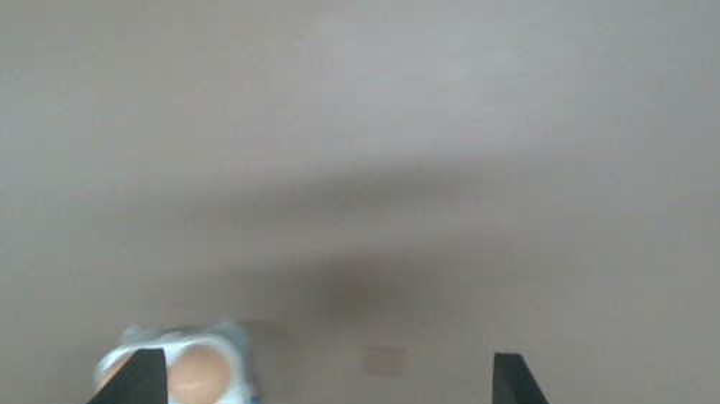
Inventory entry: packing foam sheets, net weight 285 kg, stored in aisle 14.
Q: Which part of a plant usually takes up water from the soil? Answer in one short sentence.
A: The roots usually take up water from the soil.
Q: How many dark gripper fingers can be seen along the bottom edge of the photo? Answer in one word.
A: Two
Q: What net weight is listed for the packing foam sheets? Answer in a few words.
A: 285 kg
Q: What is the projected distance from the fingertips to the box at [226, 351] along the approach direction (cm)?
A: 22.6 cm
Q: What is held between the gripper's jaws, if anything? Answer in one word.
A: Nothing
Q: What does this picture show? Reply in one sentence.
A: A blurry view looks onto a plain grey-brown surface, with a pale holder of rounded, orange-brown egg-like objects at the lower left and dark gripper tips at the bottom edge.
